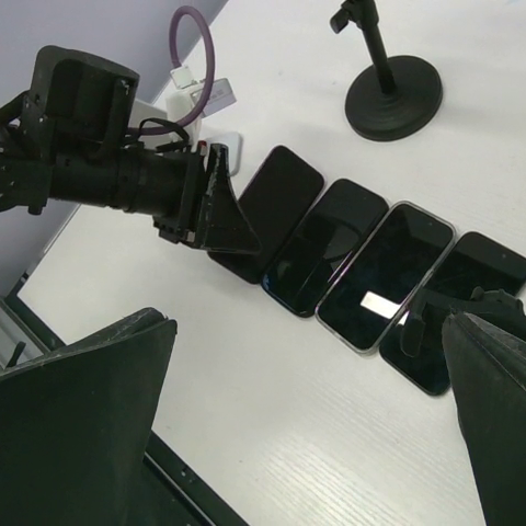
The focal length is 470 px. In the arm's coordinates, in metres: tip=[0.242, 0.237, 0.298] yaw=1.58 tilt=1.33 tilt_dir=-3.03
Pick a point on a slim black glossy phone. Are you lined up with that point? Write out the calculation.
Slim black glossy phone: pixel (342, 219)
Where the gripper would land if lowered straight down: (448, 420)
Error right in the picture ≈ -0.085 m
Error up in the picture ≈ 0.206 m
Picture right, in the arm's axes = (cos(yaw), sin(yaw)) = (cos(1.58), sin(1.58)) = (-0.009, 1.000)
Picture up, in the arm's axes = (-sin(yaw), cos(yaw)) = (-1.000, -0.009)
Move = error right × picture right + error up × picture up = -0.085 × (-0.009, 1.000) + 0.206 × (-1.000, -0.009) = (-0.205, -0.087) m
Goal = tip + move = (0.242, 0.237) + (-0.205, -0.087) = (0.037, 0.150) m
Distance to move = √((-0.205)² + (-0.087)²) = 0.223 m
Lined up (within 0.02 m)? 0.223 ≥ 0.02, so no
